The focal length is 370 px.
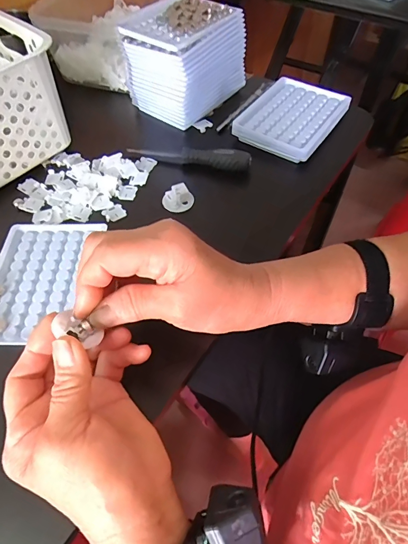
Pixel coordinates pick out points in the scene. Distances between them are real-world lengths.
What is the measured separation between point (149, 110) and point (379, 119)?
4.345 feet

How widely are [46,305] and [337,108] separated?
41.2cm

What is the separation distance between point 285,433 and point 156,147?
1.385 ft

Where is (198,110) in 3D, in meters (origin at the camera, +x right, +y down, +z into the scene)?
(-0.007, -0.196, 0.445)

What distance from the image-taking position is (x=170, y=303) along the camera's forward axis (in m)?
0.226

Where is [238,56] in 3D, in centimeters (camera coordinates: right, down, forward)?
(4.4, -28.0, 47.7)

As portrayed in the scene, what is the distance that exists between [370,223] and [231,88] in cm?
121.6

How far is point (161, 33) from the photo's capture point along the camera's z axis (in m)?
0.408

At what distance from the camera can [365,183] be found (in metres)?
1.502

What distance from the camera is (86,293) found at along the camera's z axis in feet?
0.762

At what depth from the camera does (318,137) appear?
0.435m

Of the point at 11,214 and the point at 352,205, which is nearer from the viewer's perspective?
the point at 11,214

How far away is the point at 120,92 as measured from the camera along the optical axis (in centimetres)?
51.3

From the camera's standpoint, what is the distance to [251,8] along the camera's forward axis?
950 millimetres

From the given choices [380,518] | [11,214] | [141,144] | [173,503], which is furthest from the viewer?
[141,144]

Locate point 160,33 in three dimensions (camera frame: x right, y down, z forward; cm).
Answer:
(-4.8, -26.6, 40.8)

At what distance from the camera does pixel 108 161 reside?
42.6 centimetres

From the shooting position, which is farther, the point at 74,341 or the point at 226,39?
the point at 226,39

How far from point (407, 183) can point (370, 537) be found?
5.208ft

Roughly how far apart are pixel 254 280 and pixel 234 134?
252 millimetres

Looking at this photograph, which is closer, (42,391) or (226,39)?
(42,391)

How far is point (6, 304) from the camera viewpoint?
0.324 meters

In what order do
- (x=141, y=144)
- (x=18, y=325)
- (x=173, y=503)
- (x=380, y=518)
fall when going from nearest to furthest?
1. (x=380, y=518)
2. (x=173, y=503)
3. (x=18, y=325)
4. (x=141, y=144)
